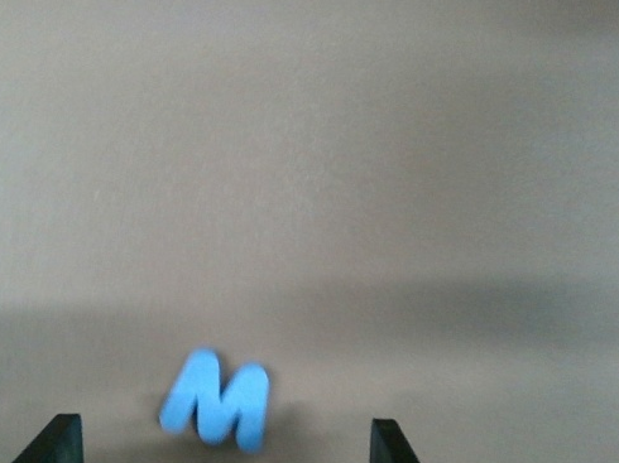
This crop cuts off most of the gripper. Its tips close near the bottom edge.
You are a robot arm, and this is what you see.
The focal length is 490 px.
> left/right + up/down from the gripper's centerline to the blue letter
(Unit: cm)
left 1.2 cm, up 1.2 cm
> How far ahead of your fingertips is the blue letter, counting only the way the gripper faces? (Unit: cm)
1.7 cm
